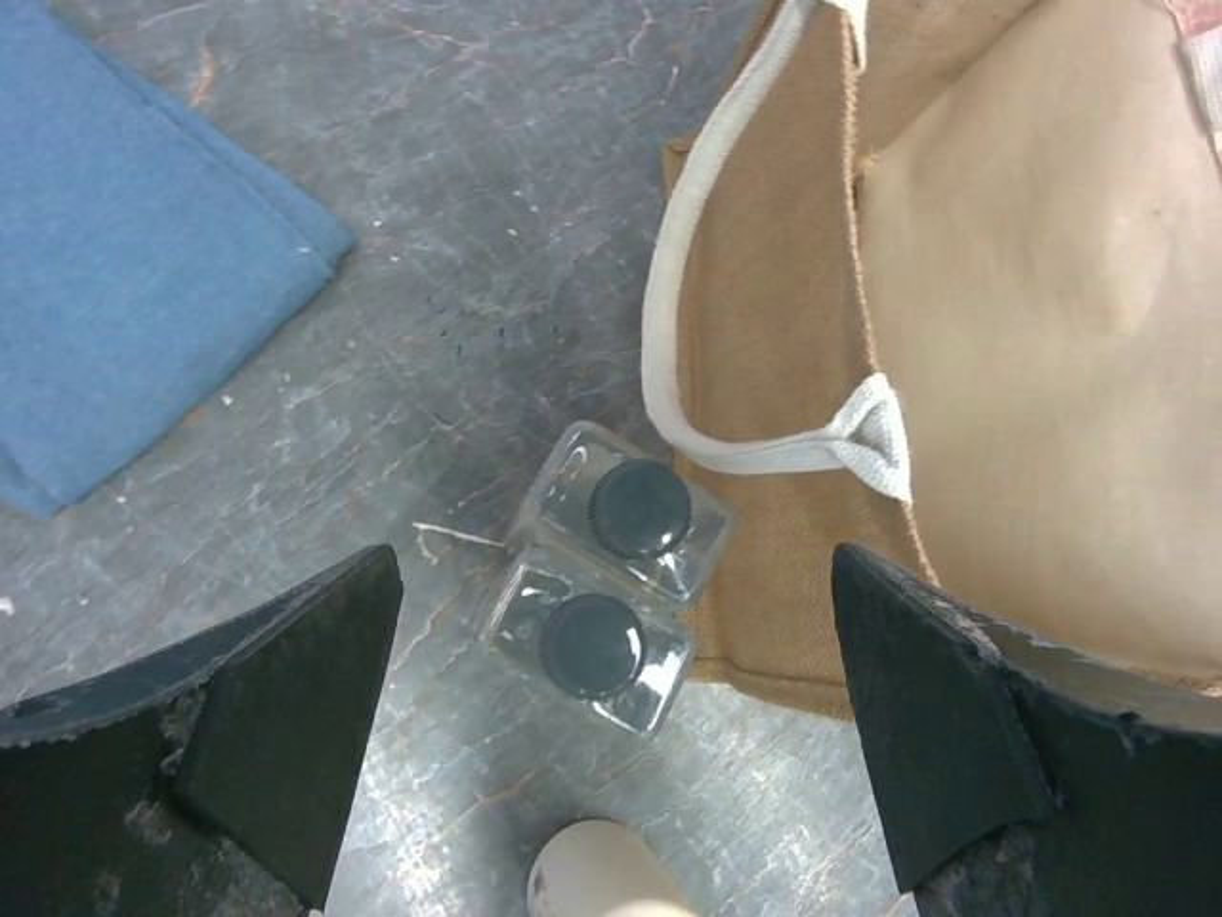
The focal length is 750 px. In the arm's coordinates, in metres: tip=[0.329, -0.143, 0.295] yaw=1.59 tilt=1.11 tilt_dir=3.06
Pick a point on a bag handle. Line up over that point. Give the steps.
Bag handle: pixel (863, 440)
Spot straight below the gripper: (554, 585)
Gap right in the image ≈ 0.082 m
Gap up in the image ≈ 0.037 m
Image right, in the arm's axes = (cos(yaw), sin(yaw)) = (cos(1.59), sin(1.59)) = (-0.019, 1.000)
Image up, in the arm's axes = (-sin(yaw), cos(yaw)) = (-1.000, -0.019)
Move = gap right · image right + gap up · image up = 0.082 · (-0.019, 1.000) + 0.037 · (-1.000, -0.019) = (-0.039, 0.081) m
Target = tip + move = (0.329, -0.143) + (-0.039, 0.081) = (0.290, -0.062) m
Distance to move = √((-0.039)² + 0.081²) = 0.090 m
Lined up before moving (within 0.02 m)? 0.090 ≥ 0.02, so no
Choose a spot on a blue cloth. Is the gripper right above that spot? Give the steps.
Blue cloth: pixel (159, 253)
Spot straight below the gripper: (554, 585)
Gap right in the image ≈ -0.196 m
Gap up in the image ≈ 0.178 m
Image right, in the arm's axes = (cos(yaw), sin(yaw)) = (cos(1.59), sin(1.59)) = (-0.019, 1.000)
Image up, in the arm's axes = (-sin(yaw), cos(yaw)) = (-1.000, -0.019)
Move = gap right · image right + gap up · image up = -0.196 · (-0.019, 1.000) + 0.178 · (-1.000, -0.019) = (-0.174, -0.199) m
Target = tip + move = (0.329, -0.143) + (-0.174, -0.199) = (0.155, -0.342) m
Distance to move = √((-0.174)² + (-0.199)²) = 0.264 m
Lined up (within 0.02 m)? 0.264 ≥ 0.02, so no
